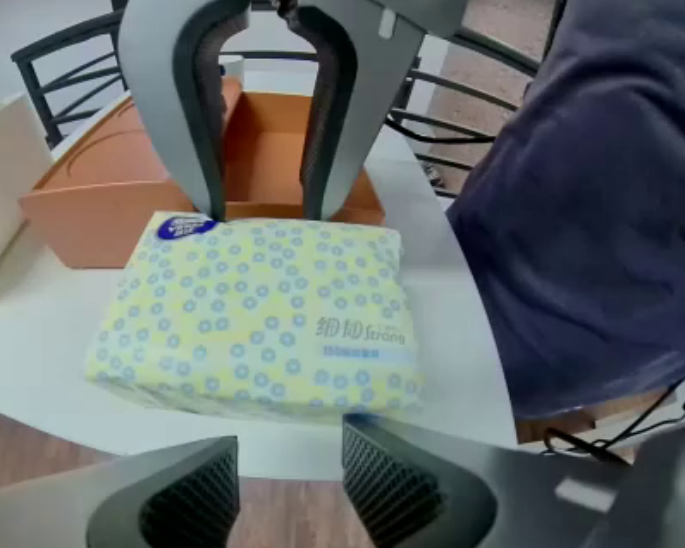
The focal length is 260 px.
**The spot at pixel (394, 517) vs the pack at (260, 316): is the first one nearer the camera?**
yes

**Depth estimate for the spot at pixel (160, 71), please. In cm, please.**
6.2 cm

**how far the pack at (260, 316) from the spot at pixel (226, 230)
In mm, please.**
40 mm

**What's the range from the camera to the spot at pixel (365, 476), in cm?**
6.8 cm

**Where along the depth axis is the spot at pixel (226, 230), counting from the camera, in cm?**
9.8 cm

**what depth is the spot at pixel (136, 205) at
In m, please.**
0.124 m

